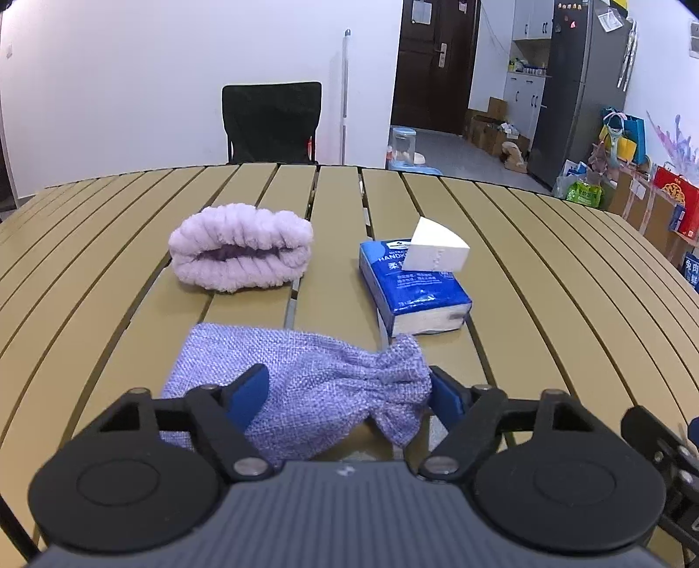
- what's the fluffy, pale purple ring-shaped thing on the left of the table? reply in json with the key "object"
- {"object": "fluffy headband"}
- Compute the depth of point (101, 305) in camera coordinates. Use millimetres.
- 200 mm from the camera.
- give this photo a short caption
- gripper holding a cloth over a slatted table
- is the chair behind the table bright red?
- no, it's black
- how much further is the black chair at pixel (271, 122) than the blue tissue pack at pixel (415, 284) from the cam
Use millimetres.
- I'd say 830 mm.
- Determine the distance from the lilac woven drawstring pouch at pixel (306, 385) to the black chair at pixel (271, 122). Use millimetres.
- I get 1129 mm.
